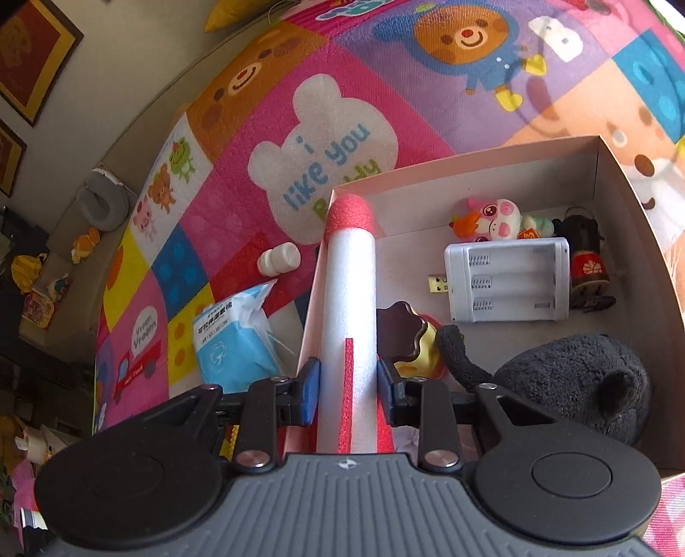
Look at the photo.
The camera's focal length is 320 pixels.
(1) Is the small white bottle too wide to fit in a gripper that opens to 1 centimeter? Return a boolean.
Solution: True
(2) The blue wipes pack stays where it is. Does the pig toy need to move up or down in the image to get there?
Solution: Down.
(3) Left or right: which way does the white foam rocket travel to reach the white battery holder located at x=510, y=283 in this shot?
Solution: Right.
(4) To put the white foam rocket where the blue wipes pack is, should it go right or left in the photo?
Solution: Left.
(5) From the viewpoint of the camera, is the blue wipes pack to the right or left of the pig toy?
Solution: Left.
